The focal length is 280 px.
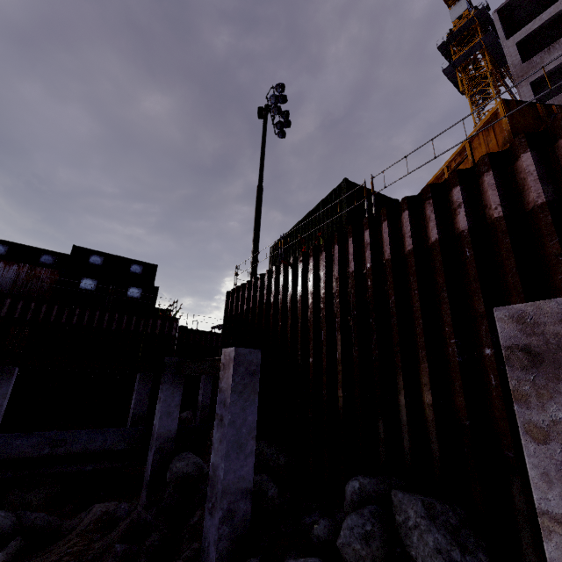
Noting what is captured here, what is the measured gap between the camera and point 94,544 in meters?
5.89

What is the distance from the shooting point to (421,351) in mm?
4945

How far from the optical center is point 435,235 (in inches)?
205

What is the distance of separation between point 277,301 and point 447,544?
6.82 m

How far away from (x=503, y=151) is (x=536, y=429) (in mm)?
4748

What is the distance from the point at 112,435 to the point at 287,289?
7.88 meters

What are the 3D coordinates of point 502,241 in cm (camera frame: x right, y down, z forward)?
(338, -61, 429)

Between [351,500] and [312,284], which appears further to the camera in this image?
[312,284]

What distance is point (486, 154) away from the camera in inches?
188

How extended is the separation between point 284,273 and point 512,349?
7515 mm

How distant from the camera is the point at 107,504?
8.26 m

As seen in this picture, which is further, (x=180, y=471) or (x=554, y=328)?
(x=180, y=471)

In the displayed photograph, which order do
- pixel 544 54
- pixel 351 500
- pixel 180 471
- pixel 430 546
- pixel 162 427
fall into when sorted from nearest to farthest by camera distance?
pixel 430 546
pixel 351 500
pixel 180 471
pixel 162 427
pixel 544 54

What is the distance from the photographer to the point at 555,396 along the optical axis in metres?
1.74

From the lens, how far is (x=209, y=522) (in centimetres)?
487

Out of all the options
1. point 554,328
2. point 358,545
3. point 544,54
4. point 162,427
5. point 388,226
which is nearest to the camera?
point 554,328

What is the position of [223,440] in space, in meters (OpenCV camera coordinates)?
(-1.04, 2.89, 5.10)

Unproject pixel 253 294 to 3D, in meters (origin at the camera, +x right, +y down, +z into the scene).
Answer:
(-1.06, 0.52, 10.77)

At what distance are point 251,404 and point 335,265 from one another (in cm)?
399

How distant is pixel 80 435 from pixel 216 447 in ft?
22.9

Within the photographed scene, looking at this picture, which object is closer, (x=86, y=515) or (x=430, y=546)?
(x=430, y=546)

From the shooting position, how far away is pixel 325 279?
7496 mm

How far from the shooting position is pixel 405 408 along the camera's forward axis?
4.95 meters
